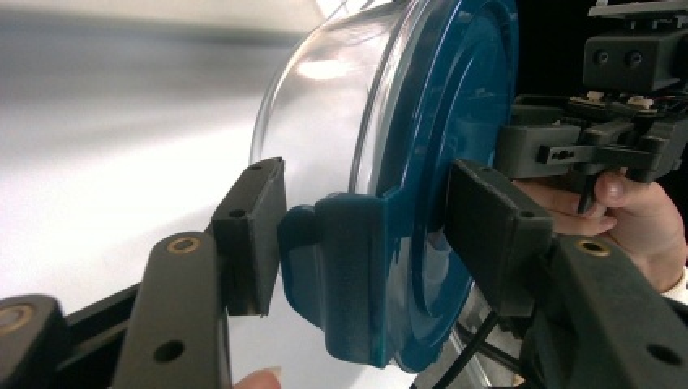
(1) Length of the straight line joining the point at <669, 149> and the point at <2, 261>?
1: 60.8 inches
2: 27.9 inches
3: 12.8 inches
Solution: 3
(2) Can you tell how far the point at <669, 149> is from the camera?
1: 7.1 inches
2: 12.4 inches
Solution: 1
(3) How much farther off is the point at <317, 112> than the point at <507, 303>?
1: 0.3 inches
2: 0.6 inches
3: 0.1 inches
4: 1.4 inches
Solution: 4
